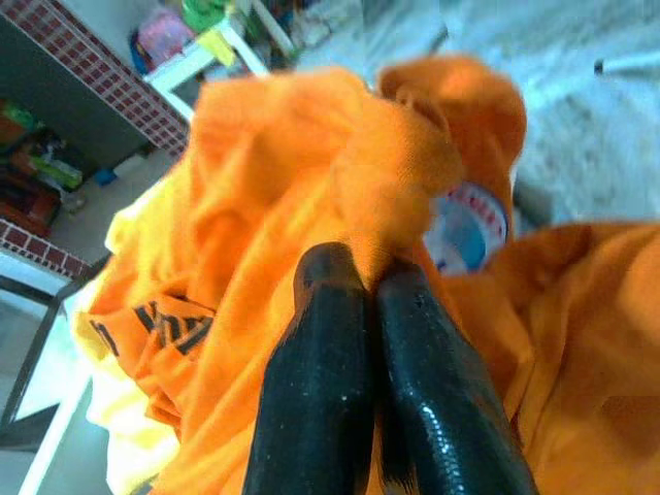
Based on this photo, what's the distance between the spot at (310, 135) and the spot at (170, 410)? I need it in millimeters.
156 millimeters.
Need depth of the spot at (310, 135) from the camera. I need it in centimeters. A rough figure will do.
14 centimeters.
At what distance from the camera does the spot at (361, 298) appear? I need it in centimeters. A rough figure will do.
7 centimeters.
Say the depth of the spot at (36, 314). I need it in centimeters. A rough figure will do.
104 centimeters.
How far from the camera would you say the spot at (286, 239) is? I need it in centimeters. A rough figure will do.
14 centimeters.
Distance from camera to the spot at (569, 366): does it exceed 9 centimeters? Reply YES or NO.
YES.
